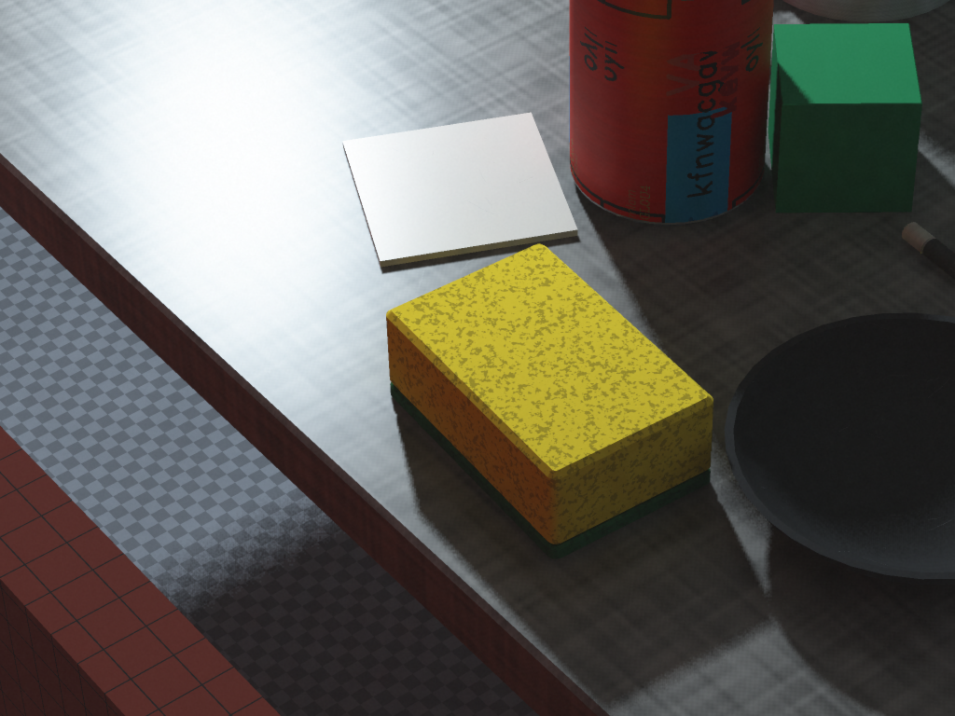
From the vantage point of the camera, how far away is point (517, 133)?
3.666 feet

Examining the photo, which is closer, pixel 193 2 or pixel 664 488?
pixel 664 488

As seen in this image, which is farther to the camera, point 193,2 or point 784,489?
point 193,2

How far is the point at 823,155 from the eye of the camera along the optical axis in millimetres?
1063

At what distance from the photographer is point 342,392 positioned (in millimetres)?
1013

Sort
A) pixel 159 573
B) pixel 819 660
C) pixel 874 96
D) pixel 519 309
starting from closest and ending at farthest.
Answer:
pixel 819 660 → pixel 519 309 → pixel 874 96 → pixel 159 573

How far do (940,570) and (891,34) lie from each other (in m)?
0.240

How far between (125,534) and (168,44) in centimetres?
91.8

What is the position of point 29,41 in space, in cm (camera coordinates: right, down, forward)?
(-18.3, -12.9, 117.6)

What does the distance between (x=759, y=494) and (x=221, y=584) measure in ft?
3.623

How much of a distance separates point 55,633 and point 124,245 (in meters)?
0.597

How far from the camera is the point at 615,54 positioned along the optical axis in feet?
3.375

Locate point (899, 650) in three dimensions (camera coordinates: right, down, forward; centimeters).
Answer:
(13.4, 9.3, 91.5)

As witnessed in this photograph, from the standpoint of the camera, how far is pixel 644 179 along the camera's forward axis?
3.475 ft

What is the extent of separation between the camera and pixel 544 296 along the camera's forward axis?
0.988 metres

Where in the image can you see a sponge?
(549, 399)

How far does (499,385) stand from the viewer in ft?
3.133

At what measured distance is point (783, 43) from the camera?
3.531 ft
